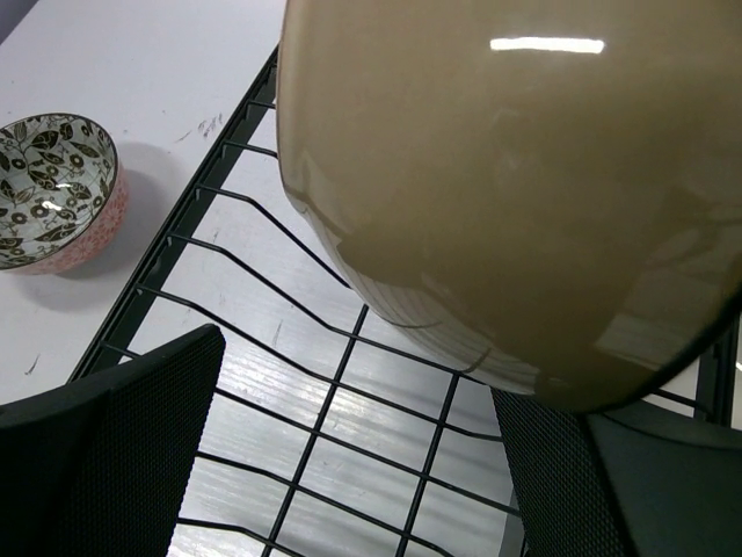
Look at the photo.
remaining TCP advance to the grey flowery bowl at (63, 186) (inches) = 7.2
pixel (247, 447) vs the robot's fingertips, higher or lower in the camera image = lower
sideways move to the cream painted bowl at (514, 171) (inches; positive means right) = 0.9
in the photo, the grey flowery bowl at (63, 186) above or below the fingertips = above
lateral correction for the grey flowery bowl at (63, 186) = left
